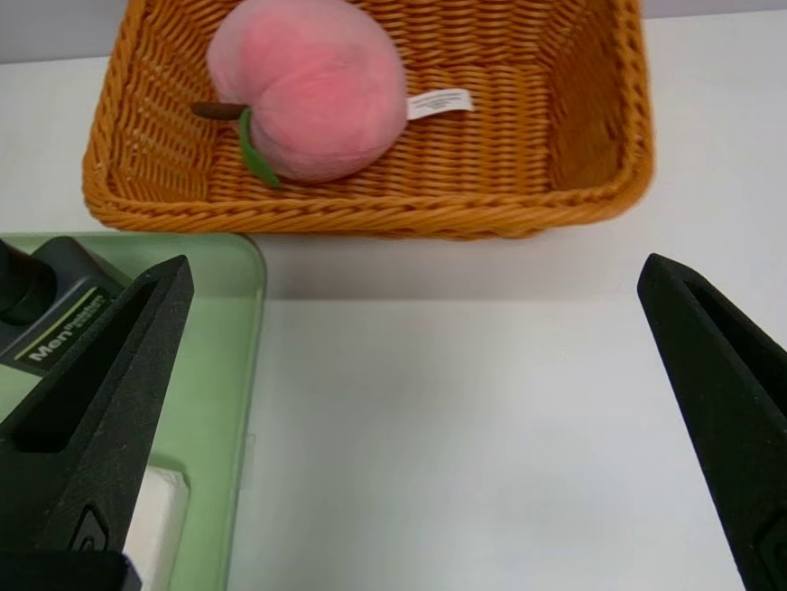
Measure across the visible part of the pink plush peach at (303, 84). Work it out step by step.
True span ~ 9.5 cm
Opposite edges: (251, 126), (379, 24)
Span in pixels = sqrt((379 - 251)**2 + (126 - 24)**2) = 164 px
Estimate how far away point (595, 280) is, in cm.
34.7
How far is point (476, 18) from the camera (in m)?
0.373
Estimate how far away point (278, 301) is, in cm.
37.3
